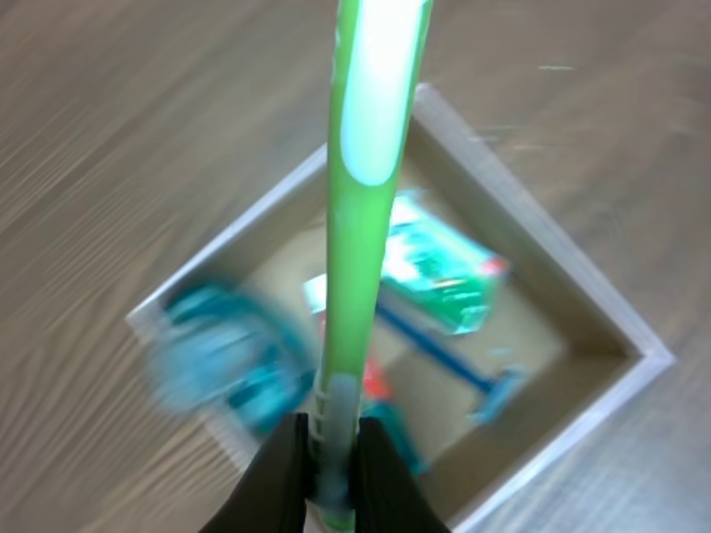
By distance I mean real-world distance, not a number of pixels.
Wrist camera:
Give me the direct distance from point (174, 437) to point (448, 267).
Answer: 22.5 cm.
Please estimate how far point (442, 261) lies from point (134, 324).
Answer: 22.6 cm.
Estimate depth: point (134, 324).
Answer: 34.5 cm.
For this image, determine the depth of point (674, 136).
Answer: 35.2 cm.
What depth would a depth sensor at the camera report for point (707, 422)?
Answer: 32.8 cm.
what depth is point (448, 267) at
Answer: 31.2 cm.
